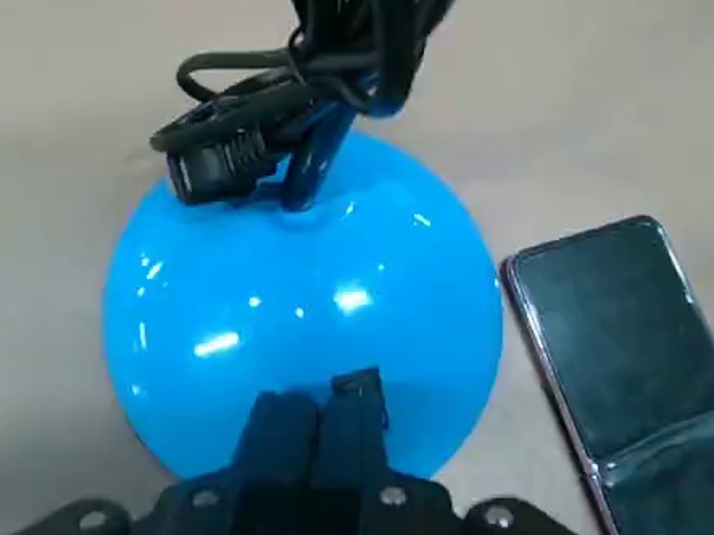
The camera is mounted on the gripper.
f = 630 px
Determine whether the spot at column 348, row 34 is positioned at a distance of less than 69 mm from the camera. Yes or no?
No
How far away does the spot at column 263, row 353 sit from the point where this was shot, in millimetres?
About 214 mm
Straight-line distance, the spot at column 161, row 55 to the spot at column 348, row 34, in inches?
About 5.7 in
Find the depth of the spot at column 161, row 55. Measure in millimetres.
About 239 mm
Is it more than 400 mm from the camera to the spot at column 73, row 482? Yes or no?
No
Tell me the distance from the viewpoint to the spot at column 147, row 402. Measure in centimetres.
About 20.1 cm
